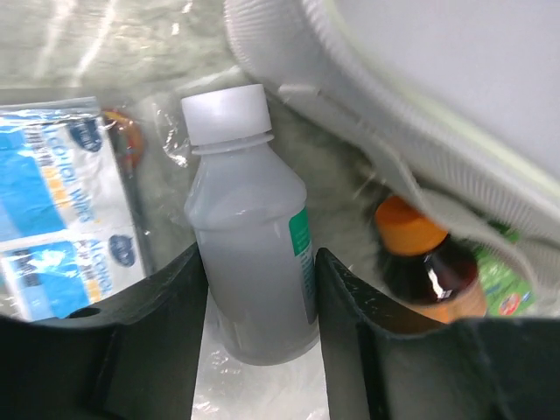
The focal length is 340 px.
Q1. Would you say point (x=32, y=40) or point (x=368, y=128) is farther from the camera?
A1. My answer is point (x=32, y=40).

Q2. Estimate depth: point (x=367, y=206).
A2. About 6.8 inches from the camera.

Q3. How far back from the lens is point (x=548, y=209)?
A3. 3.7 inches.

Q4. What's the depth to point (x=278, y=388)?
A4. That's 7.7 inches.

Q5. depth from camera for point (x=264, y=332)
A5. About 5.0 inches.

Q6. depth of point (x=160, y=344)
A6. 3.1 inches from the camera.

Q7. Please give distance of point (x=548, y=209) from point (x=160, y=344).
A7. That's roughly 4.2 inches.

